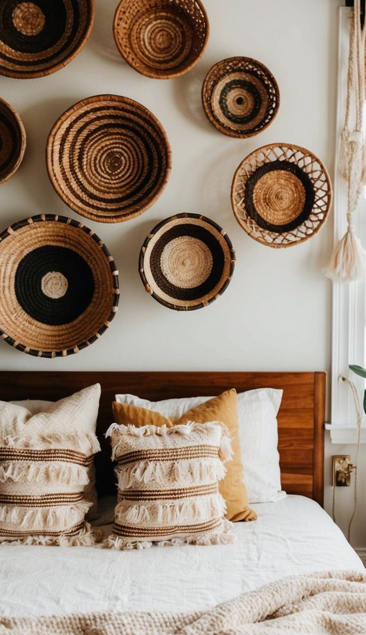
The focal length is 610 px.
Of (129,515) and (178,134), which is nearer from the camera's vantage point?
(129,515)

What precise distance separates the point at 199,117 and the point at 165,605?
69.0 inches

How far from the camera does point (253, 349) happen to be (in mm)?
2477

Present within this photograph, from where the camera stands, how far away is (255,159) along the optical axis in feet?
7.69

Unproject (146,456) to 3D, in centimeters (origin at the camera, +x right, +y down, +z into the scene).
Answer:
(-12, 45, 196)

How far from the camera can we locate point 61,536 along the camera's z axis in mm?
1963

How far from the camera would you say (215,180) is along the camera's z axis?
2427mm

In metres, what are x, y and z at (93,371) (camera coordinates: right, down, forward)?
(-0.36, 0.22, 2.49)

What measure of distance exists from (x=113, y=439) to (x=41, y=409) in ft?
1.23

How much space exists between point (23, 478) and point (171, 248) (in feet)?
3.32

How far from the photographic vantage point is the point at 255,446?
7.43ft

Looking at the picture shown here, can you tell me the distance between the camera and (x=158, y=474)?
1931 millimetres

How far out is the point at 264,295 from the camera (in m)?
2.46

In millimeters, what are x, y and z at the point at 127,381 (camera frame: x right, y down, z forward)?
(-223, 255, 2447)

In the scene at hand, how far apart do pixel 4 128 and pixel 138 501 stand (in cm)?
152

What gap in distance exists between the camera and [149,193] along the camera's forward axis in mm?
2385

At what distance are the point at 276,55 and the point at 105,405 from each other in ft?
5.12

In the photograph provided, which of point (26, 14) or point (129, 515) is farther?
point (26, 14)

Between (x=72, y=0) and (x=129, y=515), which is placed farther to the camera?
(x=72, y=0)

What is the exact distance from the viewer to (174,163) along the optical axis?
2430mm

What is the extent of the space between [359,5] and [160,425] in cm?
177
